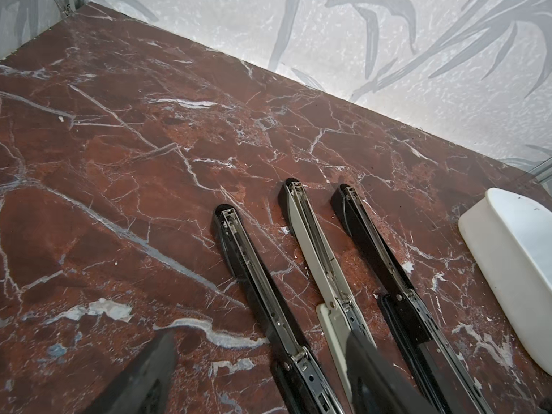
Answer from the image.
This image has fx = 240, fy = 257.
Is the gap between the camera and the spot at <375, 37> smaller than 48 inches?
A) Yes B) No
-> A
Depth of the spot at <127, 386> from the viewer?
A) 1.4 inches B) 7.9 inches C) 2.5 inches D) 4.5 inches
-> C
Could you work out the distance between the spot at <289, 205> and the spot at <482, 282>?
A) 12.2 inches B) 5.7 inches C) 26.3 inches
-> A
